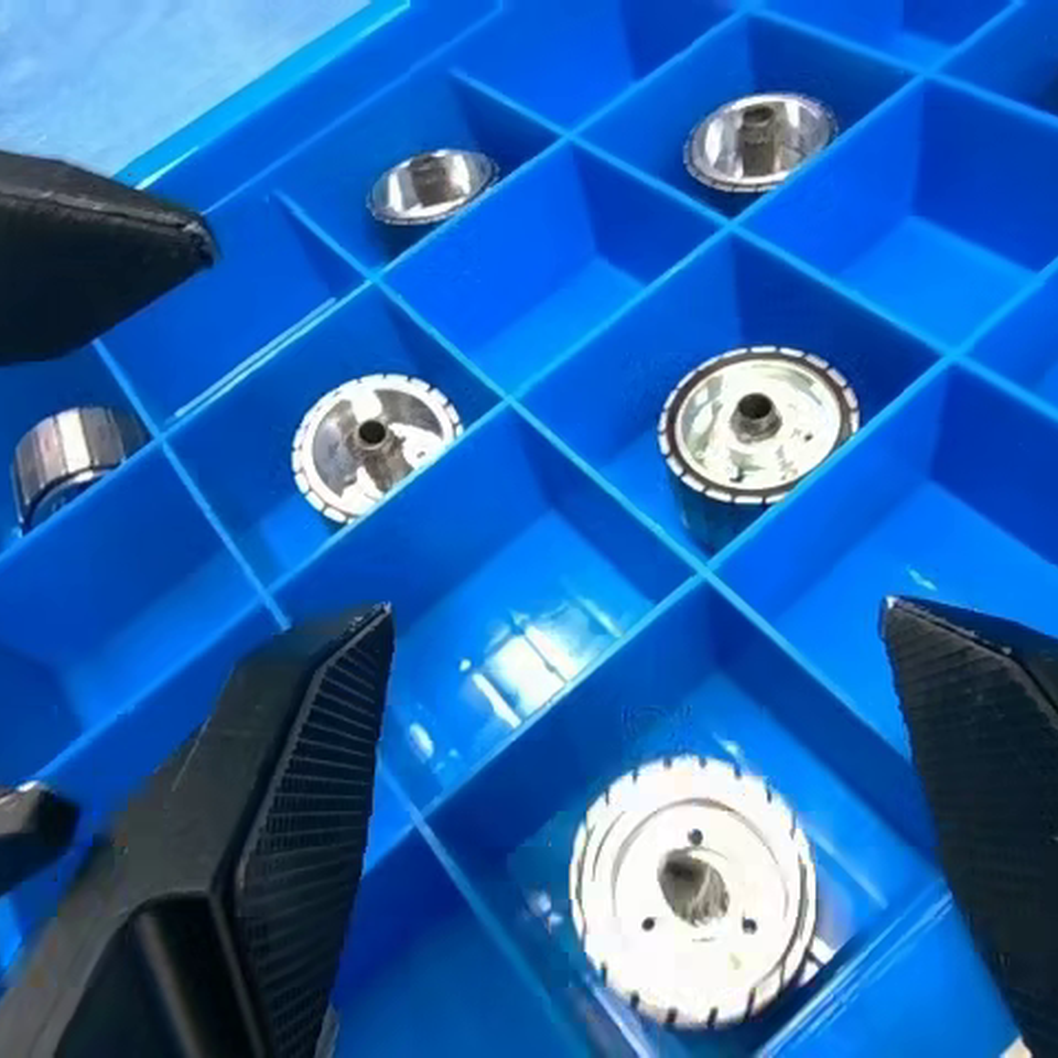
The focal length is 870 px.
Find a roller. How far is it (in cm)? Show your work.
Position in the image: (695, 893)
Edges: (573, 902), (815, 884)
Size in the image = sqrt((815 - 573)^2 + (902 - 884)^2) = 243 px
Real size: about 4.2 cm
Depth = focal length * real size / size in the image = 870 * 4.2 / 243 = 15.0 cm
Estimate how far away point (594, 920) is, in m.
0.152
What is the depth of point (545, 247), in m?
0.239
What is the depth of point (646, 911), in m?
0.152
